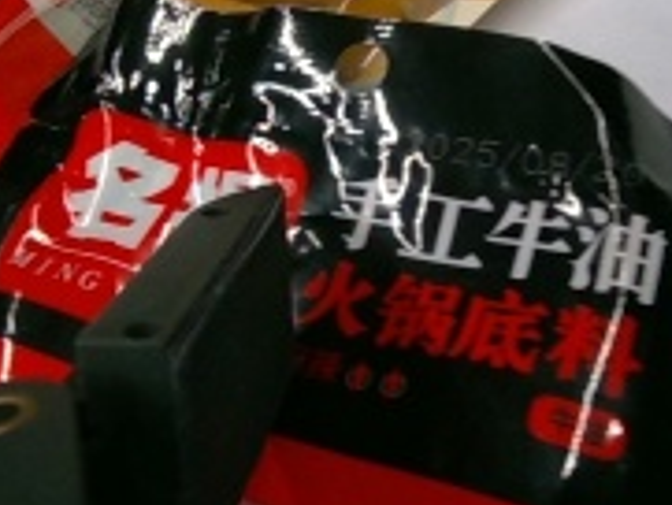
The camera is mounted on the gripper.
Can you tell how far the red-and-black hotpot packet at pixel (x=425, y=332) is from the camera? Approximately 9.8 cm.
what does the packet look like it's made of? shiny, flexible plastic film
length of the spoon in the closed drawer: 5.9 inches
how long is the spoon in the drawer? the spoon in the drawer is 5.9 inches long.
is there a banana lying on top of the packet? no, there's no banana on the packet.
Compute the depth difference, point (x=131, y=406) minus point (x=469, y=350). Approximately -3.0 cm.
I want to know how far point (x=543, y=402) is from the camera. Approximately 9.0 cm.
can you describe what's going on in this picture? a glossy packet with chinese writing in white and red fills most of the view, with bright reflections across its creases. dark gripper parts stick in from the lower left and cover some of the label. bits of red, yellowish and pale stuff show around the edges.
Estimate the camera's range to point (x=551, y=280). Approximately 9.5 cm.
